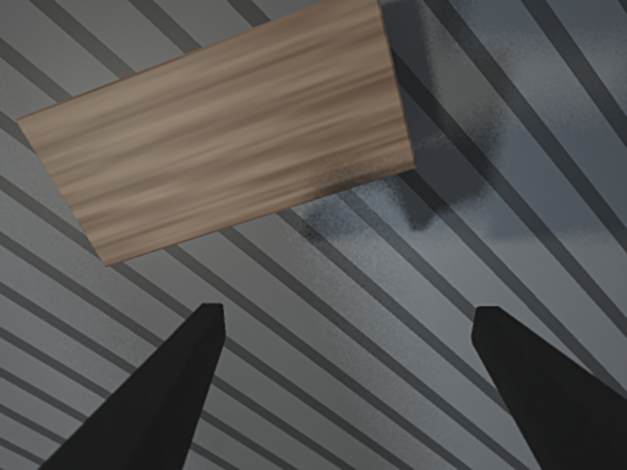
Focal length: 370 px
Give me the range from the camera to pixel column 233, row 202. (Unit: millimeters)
Estimated at 108 mm.
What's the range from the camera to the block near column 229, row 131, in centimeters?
10.0 cm.
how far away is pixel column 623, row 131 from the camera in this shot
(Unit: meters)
I'd say 0.144 m.
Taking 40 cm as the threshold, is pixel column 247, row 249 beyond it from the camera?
No.
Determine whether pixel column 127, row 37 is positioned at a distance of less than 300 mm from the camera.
Yes.
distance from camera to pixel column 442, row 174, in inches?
About 5.9 in from the camera.
